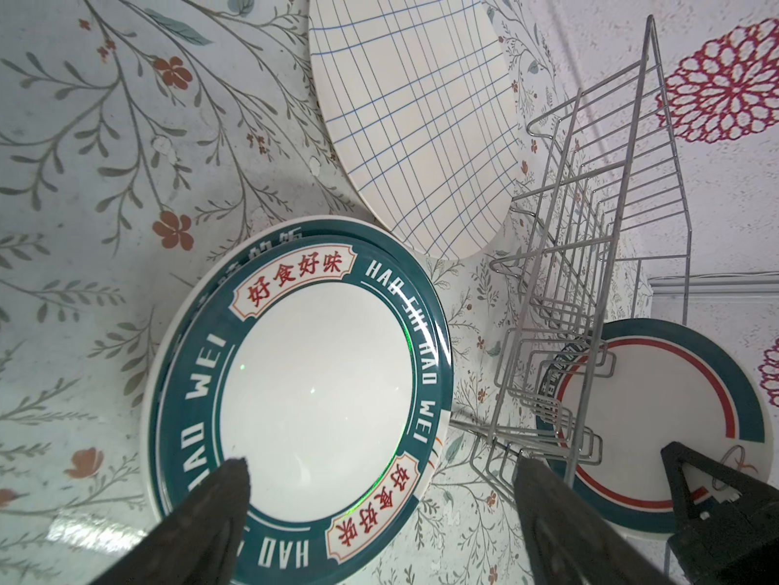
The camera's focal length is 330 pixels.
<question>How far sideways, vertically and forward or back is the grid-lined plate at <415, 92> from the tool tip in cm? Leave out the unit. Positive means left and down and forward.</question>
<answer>[-3.1, -10.4, 25.0]</answer>
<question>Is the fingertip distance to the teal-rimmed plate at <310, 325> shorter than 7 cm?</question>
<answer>No</answer>
